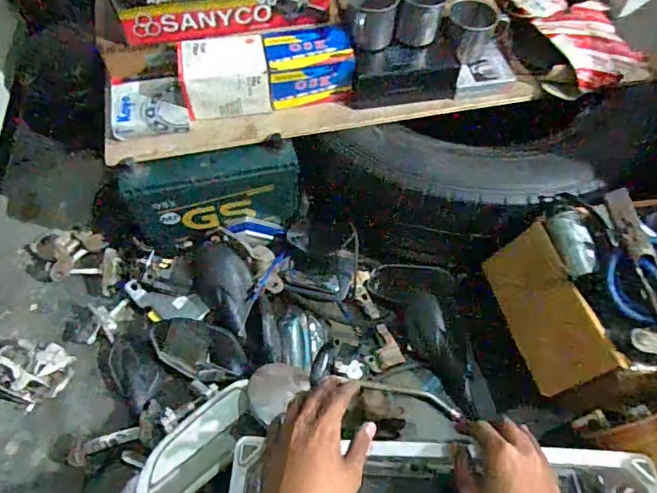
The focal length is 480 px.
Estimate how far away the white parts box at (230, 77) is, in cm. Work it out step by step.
Opposite edges: (180, 82), (268, 72)
Real size ≈ 11.5 cm
Apparent size = √((268 - 180)² + (82 - 72)²) = 89 px
Depth = focal length × real size / apparent size = 480 × 11.5 / 89 = 62.0 cm
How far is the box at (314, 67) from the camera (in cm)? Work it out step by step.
Opposite edges: (267, 71), (354, 59)
Real size ≈ 11.8 cm
Apparent size = √((354 - 267)² + (71 - 59)²) = 88 px
Depth = focal length × real size / apparent size = 480 × 11.8 / 88 = 64.4 cm
